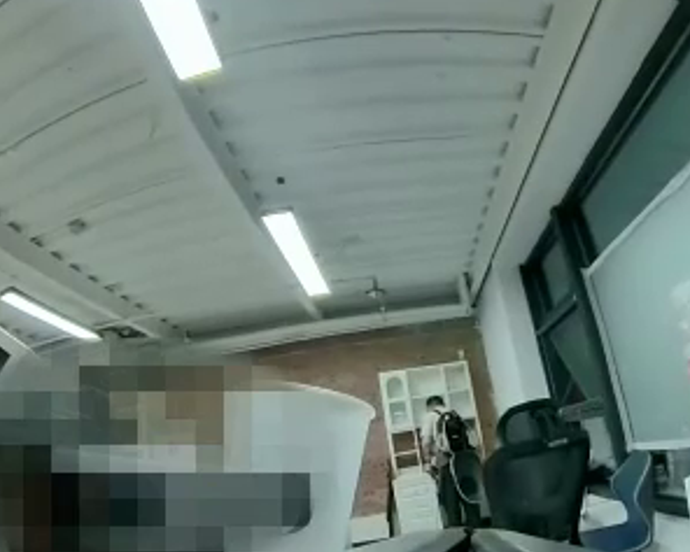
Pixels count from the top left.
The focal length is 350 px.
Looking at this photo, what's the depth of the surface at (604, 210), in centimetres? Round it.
Looks like 191 cm.
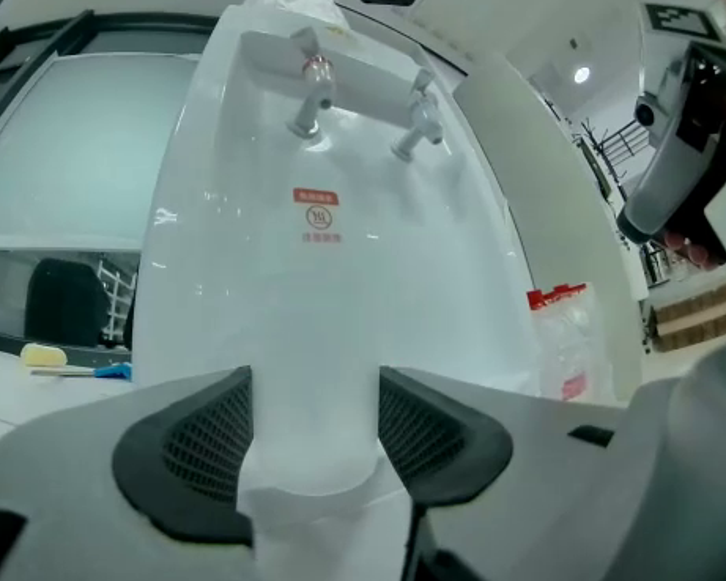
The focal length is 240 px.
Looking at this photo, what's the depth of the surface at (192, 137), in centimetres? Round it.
Looks like 9 cm.
